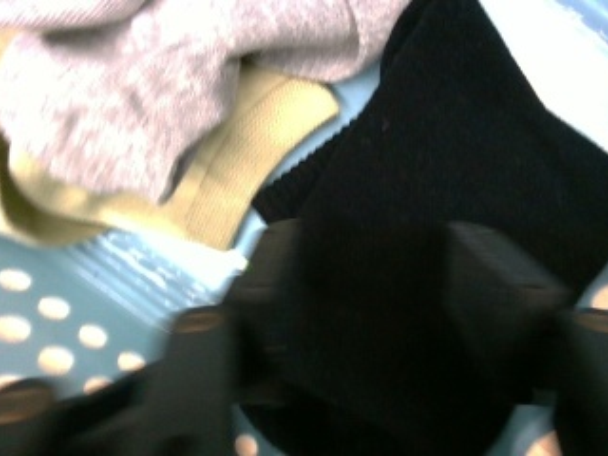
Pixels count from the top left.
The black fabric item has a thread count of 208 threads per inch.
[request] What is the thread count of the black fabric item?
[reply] Its thread count is 208 threads per inch.
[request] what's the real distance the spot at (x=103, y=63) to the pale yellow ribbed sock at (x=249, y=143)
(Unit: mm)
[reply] 44 millimeters.
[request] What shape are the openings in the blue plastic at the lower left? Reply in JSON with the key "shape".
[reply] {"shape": "round"}
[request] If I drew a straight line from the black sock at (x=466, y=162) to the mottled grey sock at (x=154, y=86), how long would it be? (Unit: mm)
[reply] 82 millimeters.
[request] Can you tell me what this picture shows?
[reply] It shows black, pale yellow and mottled grey knitted fabric items, which look like socks, lying on perforated blue plastic, with blurry dark gripper fingers in front.
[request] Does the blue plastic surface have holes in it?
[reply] Yes, it does.
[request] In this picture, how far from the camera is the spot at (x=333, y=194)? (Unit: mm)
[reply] 115 millimeters.
